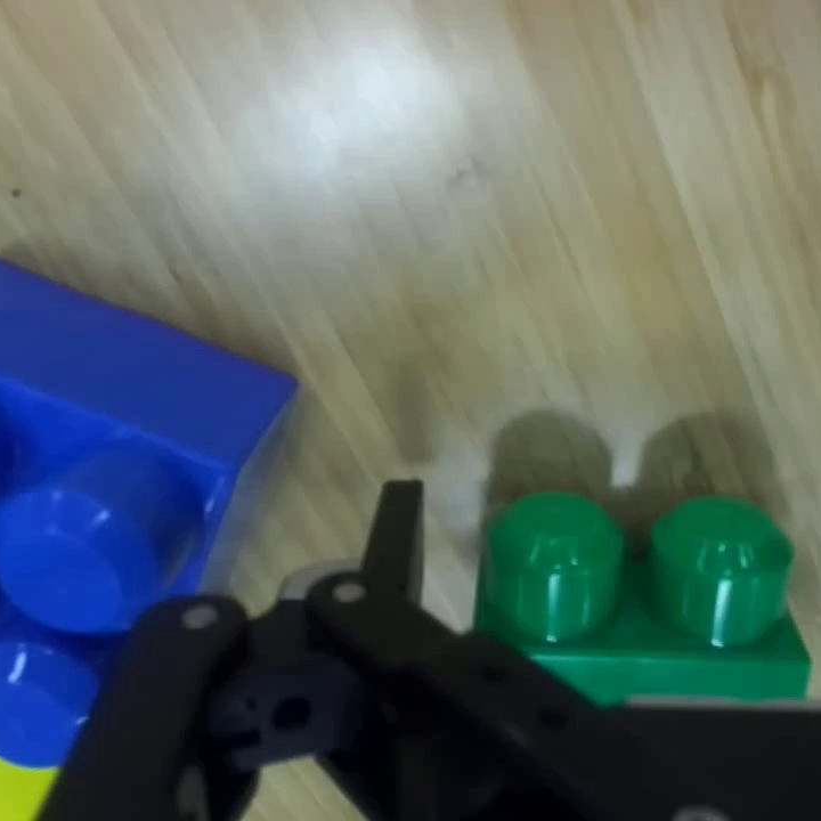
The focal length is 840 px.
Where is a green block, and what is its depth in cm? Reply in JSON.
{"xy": [680, 628], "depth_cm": 15.2}
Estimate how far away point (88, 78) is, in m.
0.145
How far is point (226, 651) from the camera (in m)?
0.101
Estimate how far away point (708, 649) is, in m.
0.150
